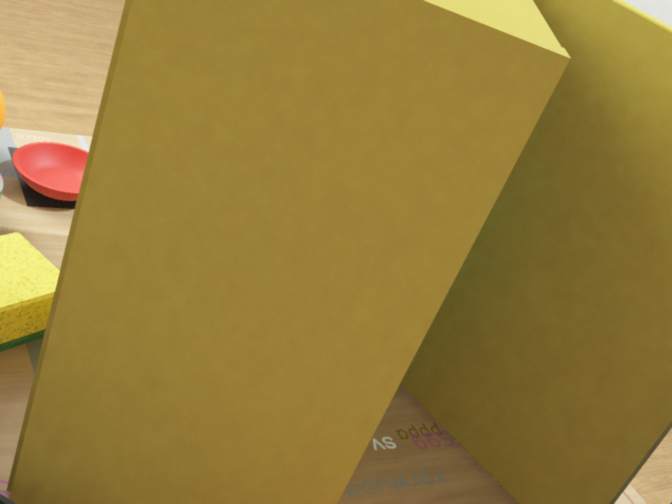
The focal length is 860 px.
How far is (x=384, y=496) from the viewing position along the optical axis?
1.751ft

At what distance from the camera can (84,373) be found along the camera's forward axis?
391 millimetres

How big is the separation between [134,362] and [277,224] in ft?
0.323

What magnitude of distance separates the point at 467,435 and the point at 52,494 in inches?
11.21

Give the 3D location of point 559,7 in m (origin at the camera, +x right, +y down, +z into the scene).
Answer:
(0.132, -0.144, 0.508)

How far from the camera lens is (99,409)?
402 millimetres

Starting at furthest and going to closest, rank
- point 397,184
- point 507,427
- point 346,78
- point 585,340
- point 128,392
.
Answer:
point 507,427
point 585,340
point 128,392
point 397,184
point 346,78

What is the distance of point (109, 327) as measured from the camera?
0.378m

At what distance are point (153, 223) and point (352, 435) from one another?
0.451ft

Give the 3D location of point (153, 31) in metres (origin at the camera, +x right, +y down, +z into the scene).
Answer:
(-0.066, -0.080, 0.311)

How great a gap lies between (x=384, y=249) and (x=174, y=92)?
0.104m

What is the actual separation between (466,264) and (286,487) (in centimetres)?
22.1

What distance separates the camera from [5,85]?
2621 millimetres

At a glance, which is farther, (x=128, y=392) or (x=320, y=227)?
(x=128, y=392)

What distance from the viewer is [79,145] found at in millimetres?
760

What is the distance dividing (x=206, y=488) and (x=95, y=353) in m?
0.092

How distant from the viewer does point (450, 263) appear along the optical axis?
0.353 metres

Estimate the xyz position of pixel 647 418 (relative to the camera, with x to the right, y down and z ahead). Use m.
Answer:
(0.181, 0.097, 0.499)

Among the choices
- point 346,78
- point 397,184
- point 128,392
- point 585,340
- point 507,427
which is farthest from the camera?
point 507,427

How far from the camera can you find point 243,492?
0.424 meters

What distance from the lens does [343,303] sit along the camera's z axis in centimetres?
36.5

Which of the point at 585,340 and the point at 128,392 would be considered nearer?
the point at 128,392

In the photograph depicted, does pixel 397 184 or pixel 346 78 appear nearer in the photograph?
pixel 346 78
